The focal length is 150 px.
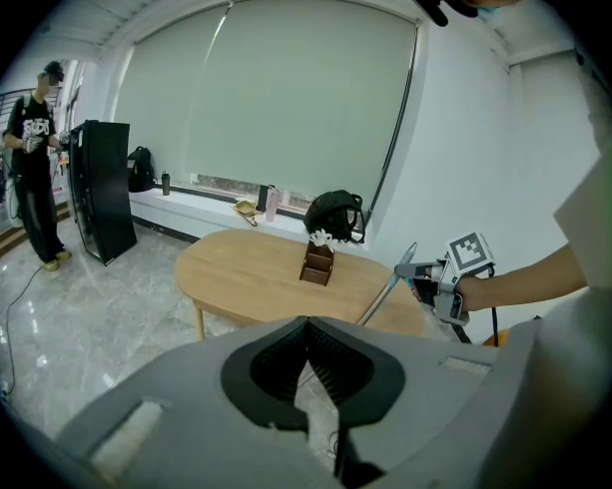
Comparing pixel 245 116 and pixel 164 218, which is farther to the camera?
pixel 164 218

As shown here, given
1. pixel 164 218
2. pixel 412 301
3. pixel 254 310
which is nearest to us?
pixel 254 310

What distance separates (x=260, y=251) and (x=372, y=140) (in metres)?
1.104

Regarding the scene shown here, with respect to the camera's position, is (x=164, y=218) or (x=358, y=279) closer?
(x=358, y=279)

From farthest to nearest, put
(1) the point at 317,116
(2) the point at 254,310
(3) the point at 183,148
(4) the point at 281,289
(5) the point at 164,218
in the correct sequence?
(5) the point at 164,218 > (3) the point at 183,148 > (1) the point at 317,116 > (4) the point at 281,289 > (2) the point at 254,310

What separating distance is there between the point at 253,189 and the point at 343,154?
0.843 meters

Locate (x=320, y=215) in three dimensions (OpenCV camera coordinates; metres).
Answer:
(0.094, -0.185, 0.934)

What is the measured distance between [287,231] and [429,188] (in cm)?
104.6

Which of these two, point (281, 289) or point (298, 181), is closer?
point (281, 289)

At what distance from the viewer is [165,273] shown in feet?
2.778

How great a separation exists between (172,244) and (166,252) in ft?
0.506

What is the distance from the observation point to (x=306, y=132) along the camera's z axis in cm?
95.2

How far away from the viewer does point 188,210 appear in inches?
42.32

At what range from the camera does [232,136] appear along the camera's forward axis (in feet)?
3.210

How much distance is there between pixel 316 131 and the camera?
94.3 cm

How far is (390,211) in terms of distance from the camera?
93.0 cm

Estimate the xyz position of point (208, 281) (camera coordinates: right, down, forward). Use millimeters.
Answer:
(-301, 116, 411)

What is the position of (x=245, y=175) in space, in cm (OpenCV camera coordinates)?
(-49.4, -56.7, 111.7)

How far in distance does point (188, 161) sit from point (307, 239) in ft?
4.318

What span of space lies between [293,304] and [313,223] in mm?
642

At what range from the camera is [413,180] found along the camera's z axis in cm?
82.5

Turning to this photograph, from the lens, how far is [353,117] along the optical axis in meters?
0.875

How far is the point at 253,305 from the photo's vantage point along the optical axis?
388 millimetres
